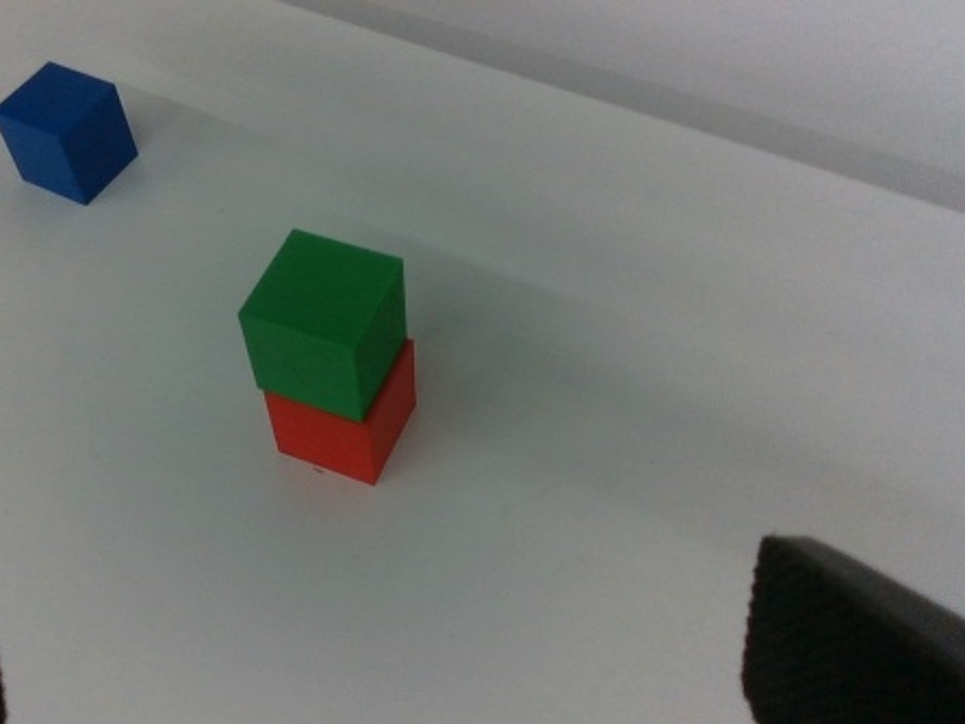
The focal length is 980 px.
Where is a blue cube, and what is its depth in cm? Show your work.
Pixel: (68, 131)
Edges: (22, 175), (113, 85)
Size in pixels = sqrt((113 - 22)^2 + (175 - 85)^2) = 128 px
True size: about 7.5 cm
Distance from the camera = focal length * true size / size in pixels = 980 * 7.5 / 128 = 57.4 cm
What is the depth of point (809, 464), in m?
0.436
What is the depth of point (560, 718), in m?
0.382
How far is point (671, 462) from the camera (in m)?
0.440
